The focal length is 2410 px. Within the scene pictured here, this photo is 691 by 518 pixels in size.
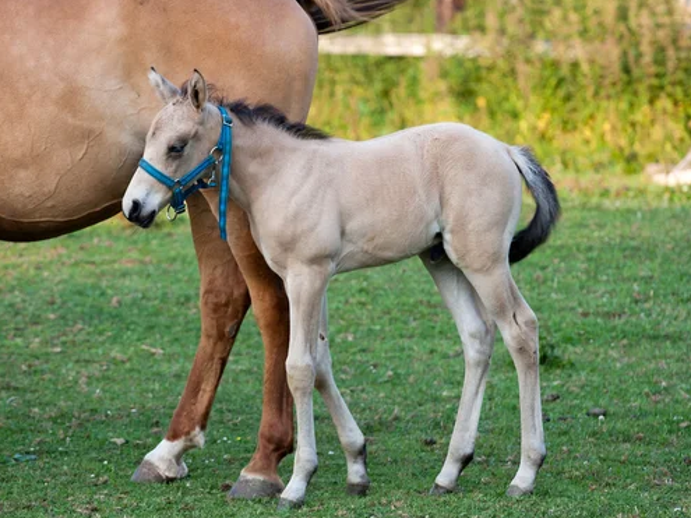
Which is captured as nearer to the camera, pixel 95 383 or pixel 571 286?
pixel 95 383

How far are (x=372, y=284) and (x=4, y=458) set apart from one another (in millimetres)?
7022

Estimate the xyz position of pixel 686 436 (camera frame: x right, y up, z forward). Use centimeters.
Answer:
(164, -86, 1165)

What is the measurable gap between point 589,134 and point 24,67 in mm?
16733

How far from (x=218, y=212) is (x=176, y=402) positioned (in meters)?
4.07

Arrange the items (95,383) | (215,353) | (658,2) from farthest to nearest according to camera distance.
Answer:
(658,2), (95,383), (215,353)

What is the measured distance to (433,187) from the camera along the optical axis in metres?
9.50

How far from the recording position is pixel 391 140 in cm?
973

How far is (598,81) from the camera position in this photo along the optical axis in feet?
87.7

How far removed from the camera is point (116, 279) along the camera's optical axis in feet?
61.0

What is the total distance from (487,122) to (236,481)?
17359 mm

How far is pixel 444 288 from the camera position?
33.2 ft

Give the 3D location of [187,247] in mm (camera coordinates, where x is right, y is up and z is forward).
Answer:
(-1336, 95, 20395)

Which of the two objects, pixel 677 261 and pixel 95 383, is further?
pixel 677 261

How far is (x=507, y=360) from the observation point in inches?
577

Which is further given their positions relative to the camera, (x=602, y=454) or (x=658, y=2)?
(x=658, y=2)

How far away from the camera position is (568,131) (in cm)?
2694

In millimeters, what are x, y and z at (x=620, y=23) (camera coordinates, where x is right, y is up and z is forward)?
(3069, 2633, 26912)

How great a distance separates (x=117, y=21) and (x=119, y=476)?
2097mm

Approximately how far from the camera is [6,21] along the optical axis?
1026cm

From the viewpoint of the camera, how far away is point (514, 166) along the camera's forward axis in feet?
31.9

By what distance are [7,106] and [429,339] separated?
5.94 metres

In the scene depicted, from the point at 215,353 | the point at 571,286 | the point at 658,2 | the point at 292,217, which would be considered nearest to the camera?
the point at 292,217
